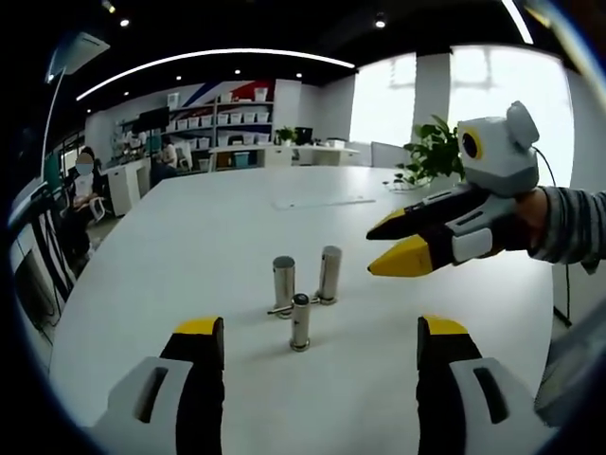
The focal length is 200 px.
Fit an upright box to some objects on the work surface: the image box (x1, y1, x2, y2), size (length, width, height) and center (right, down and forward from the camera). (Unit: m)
1. metal cylinder: [290, 294, 312, 352], [0.014, 0.012, 0.063], [-0.003, 0.081, 0.148] m

